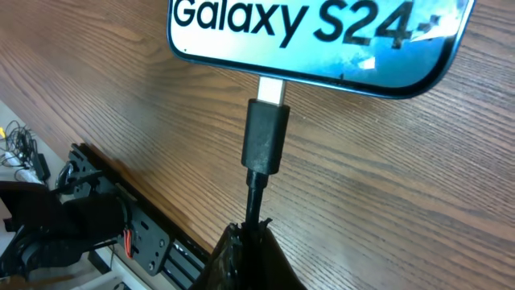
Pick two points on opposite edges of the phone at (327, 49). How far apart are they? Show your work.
Actual span ≈ 7.2 cm
Opposite edges: (171, 49), (456, 49)
Apparent span = 456 - 171 = 285 px
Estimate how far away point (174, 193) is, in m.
0.36
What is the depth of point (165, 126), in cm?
36.2
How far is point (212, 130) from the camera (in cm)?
32.7
